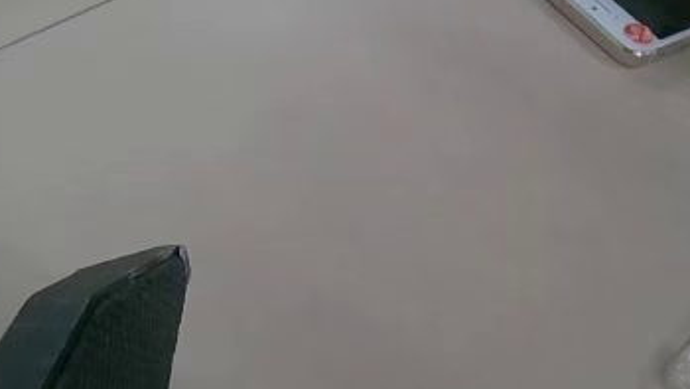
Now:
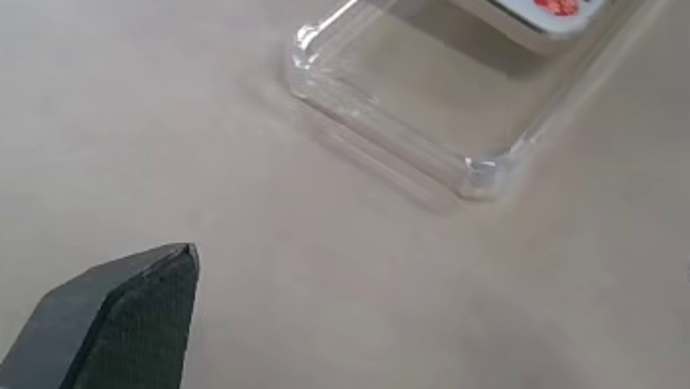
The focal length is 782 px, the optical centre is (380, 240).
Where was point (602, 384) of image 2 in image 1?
out of view
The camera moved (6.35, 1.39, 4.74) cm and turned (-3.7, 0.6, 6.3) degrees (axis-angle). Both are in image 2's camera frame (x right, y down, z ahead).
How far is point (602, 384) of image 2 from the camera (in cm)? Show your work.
Match in image 1: out of view, so can't triangulate
Estimated depth ≈ 13.6 cm
